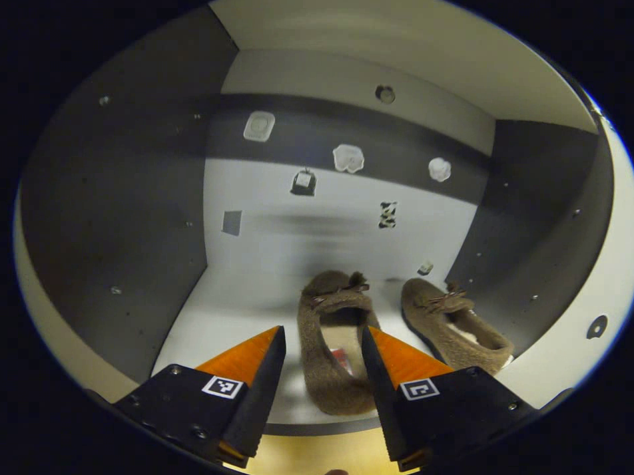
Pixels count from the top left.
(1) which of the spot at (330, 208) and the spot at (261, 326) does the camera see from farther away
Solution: Probably the spot at (330, 208).
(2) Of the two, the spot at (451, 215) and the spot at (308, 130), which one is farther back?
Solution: That's the spot at (451, 215).
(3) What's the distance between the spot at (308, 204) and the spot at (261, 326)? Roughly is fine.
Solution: Close to 8 in.
